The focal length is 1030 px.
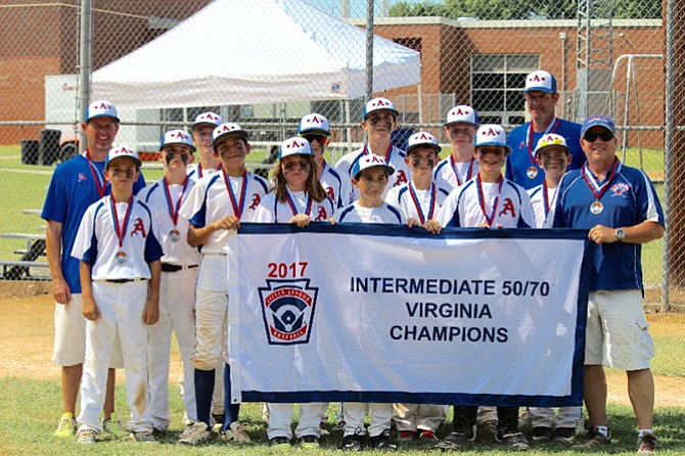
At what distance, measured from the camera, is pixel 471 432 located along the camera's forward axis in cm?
717

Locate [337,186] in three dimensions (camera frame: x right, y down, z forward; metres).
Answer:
(-0.04, -0.32, 8.00)

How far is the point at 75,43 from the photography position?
38.2 meters

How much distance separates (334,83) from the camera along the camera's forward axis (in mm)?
14039

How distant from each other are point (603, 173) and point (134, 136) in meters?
25.0

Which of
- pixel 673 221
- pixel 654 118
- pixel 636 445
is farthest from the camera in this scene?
pixel 654 118

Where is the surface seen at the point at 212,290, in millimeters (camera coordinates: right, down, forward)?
(-904, 436, 7152)

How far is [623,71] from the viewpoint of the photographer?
1337 inches

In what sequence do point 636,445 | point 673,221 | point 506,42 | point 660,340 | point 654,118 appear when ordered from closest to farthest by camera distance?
point 636,445 → point 660,340 → point 673,221 → point 654,118 → point 506,42

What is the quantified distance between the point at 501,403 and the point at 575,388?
1.72 feet

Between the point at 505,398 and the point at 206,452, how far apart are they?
2.08 m

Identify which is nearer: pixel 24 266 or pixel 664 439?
pixel 664 439

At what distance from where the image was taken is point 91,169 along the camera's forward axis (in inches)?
297

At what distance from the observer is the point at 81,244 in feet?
23.2

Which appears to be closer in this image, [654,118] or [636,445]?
[636,445]

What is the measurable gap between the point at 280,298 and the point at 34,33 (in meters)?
33.2

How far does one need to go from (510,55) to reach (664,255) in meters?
26.5

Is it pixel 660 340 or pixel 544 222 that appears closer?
pixel 544 222

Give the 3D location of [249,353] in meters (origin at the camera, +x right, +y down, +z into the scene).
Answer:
(-0.64, 0.87, 7.19)

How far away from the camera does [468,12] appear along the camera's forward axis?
46031mm

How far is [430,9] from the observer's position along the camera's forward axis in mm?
48250

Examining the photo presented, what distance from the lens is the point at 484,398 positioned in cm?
716

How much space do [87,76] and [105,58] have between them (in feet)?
77.1
